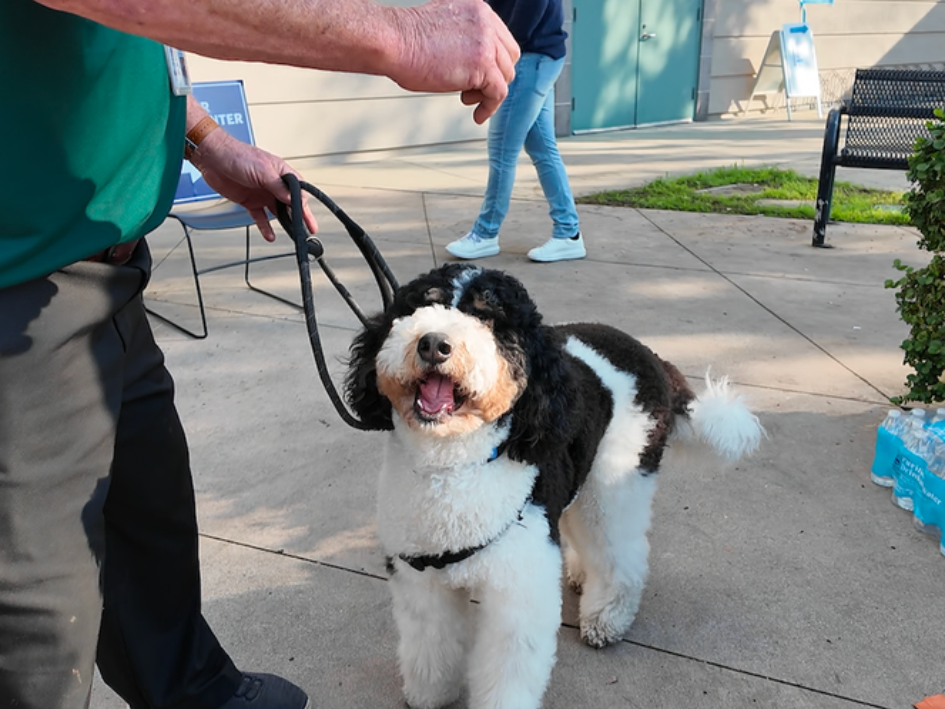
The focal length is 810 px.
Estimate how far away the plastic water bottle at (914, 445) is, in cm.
313.5
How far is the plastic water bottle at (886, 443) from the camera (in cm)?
327.1
